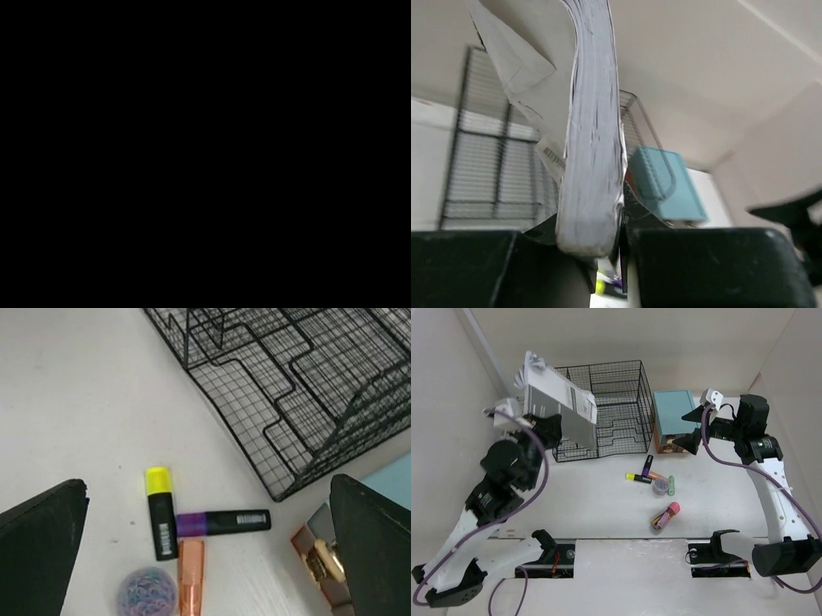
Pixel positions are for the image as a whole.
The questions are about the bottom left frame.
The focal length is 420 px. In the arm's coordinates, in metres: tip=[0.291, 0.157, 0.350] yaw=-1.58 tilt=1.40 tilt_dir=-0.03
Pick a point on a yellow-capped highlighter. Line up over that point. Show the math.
Yellow-capped highlighter: at (160, 512)
Where the gripper would land: (188, 608)
Gap right in the picture ~ -0.034 m
Gap up in the picture ~ 0.097 m
Picture right, in the arm's axes = (cos(yaw), sin(yaw)) = (cos(-1.58), sin(-1.58)) = (-0.009, -1.000)
Picture up, in the arm's axes = (-sin(yaw), cos(yaw)) = (1.000, -0.009)
Move = gap right * picture right + gap up * picture up = -0.034 * (-0.009, -1.000) + 0.097 * (1.000, -0.009) = (0.097, 0.033) m
Target = tip + move = (0.291, 0.157) + (0.097, 0.033) = (0.388, 0.190) m
Length of the move = sqrt(0.097**2 + 0.033**2) = 0.102 m
Lined up already (within 0.02 m)? 0.102 >= 0.02, so no
